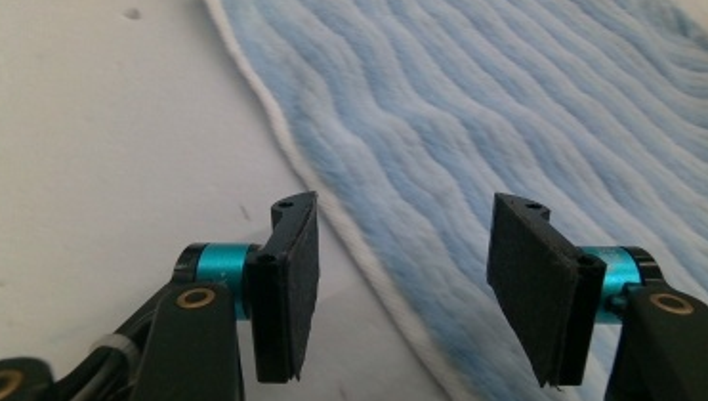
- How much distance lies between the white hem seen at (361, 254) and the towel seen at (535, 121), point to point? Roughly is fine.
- approx. 101 mm
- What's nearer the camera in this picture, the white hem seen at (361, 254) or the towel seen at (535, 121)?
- the white hem
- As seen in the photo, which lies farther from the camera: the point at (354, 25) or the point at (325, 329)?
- the point at (354, 25)
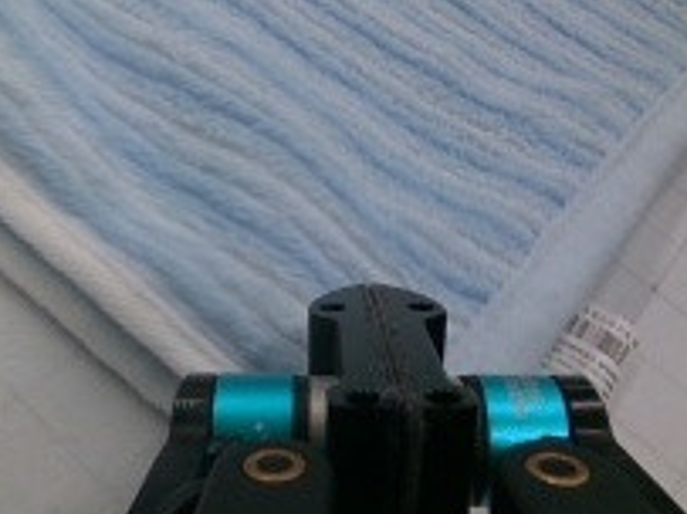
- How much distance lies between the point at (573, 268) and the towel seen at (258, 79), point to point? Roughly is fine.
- approx. 86 mm
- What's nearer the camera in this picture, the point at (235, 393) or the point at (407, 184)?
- the point at (235, 393)
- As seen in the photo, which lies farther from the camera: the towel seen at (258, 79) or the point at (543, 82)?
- the point at (543, 82)
